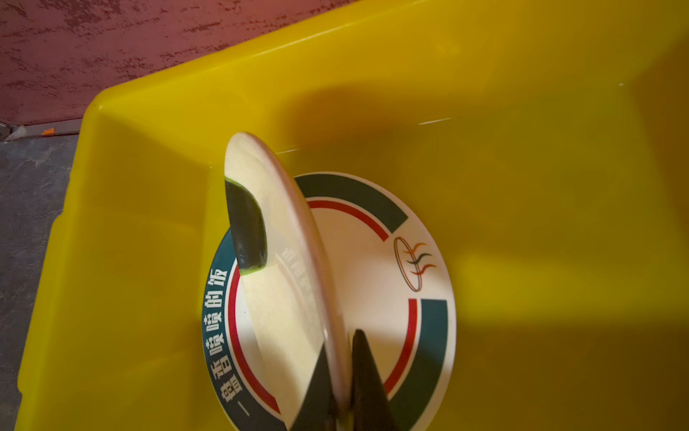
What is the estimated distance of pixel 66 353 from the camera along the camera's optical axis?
130 mm

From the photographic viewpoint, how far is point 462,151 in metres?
0.179

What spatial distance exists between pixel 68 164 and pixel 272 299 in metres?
0.377

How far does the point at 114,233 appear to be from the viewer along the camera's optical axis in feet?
0.519

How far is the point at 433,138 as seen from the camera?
18.6cm

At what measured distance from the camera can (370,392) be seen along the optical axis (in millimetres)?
67

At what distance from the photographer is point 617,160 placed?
0.501 ft

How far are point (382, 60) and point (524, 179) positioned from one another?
0.398 feet

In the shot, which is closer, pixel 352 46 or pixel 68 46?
pixel 352 46

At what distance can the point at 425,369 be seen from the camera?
0.461 ft

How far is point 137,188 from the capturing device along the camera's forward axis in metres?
0.175

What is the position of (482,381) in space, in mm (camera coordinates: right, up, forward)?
(87, -97, 147)

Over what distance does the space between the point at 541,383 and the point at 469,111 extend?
16.9 cm

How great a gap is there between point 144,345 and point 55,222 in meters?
0.090

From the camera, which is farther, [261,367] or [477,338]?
[261,367]

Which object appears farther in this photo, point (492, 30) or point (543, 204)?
point (543, 204)

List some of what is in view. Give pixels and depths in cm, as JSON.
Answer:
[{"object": "cream plate", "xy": [276, 299], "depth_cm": 15.6}, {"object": "flat plate", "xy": [373, 279], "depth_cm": 16.7}, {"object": "bin", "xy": [149, 130], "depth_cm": 17.8}]

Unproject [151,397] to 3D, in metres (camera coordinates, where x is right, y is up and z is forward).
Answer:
(-0.129, -0.119, 0.165)
